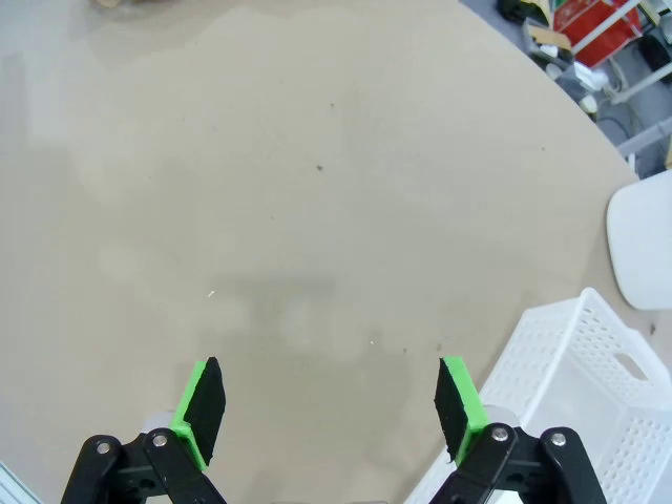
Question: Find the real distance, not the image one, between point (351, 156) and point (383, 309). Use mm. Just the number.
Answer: 111

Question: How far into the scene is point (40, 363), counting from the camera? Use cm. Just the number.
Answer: 20.7

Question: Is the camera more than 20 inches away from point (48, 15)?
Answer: nope

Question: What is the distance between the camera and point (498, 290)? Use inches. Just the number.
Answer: 11.0

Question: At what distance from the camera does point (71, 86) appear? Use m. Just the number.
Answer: 0.235

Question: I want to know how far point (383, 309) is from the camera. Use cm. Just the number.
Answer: 26.0

